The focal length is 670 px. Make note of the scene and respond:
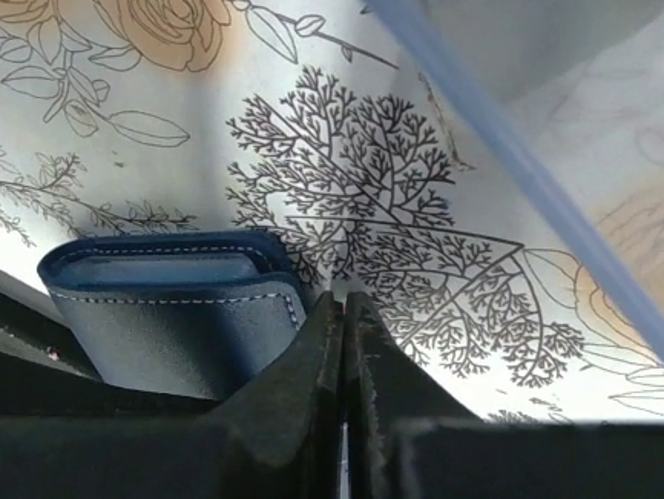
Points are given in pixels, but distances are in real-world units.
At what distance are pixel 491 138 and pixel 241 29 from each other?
48 millimetres

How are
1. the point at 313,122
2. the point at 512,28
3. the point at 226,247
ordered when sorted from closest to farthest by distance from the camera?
the point at 512,28 → the point at 313,122 → the point at 226,247

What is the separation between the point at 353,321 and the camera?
126 mm

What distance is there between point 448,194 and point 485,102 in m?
0.02

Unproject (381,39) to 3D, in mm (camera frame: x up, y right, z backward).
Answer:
(35, 8, -108)

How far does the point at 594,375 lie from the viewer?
13.6 cm

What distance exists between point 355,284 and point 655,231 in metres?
0.06

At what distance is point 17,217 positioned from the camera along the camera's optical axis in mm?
188

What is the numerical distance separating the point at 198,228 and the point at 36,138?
0.05 meters

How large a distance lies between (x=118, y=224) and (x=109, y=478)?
0.475 ft

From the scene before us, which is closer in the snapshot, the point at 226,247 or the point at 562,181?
the point at 562,181

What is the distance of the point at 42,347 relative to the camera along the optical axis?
9.22 inches

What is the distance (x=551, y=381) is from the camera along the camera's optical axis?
14.2 cm

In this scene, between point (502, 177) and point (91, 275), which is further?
point (91, 275)

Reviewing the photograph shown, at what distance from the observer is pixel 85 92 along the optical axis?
144 millimetres

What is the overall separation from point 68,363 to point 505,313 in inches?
6.40

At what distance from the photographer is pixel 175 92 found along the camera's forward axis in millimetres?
134

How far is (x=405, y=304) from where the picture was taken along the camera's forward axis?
146mm

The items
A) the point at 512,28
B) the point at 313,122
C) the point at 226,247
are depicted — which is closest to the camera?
the point at 512,28

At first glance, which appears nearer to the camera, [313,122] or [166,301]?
[313,122]

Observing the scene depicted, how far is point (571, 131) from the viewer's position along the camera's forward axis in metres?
0.10

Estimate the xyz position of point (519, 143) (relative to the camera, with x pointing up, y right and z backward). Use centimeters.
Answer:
(1.8, 3.1, -11.0)

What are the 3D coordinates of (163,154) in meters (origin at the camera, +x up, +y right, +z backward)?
(0.021, -0.037, -0.147)
